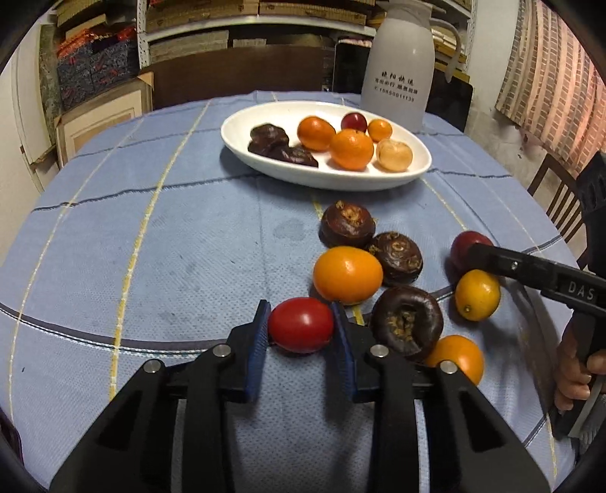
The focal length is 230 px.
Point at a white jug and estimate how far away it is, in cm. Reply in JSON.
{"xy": [398, 76], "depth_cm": 30.3}
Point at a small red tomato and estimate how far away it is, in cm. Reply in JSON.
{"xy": [299, 324], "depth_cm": 10.3}
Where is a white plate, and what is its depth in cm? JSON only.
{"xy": [283, 113], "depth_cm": 32.0}
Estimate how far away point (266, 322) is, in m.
0.109
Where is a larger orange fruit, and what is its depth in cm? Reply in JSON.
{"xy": [348, 274], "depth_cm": 11.9}
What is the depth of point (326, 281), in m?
0.122
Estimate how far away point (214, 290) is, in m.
0.141
